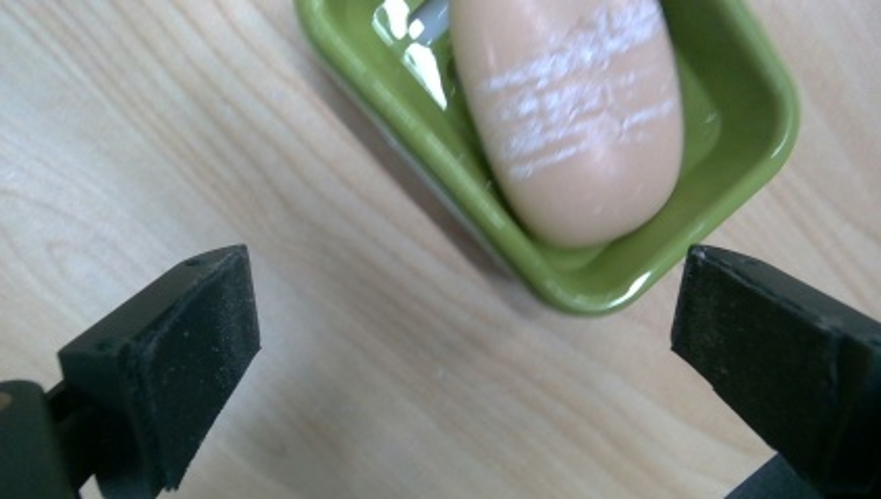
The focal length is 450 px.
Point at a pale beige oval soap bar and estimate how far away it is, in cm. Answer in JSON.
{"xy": [568, 67], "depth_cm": 12.0}
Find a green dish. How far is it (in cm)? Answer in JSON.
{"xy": [584, 269], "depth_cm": 14.0}
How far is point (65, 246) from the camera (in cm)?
14.4
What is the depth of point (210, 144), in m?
0.143
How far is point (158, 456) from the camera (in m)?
0.061
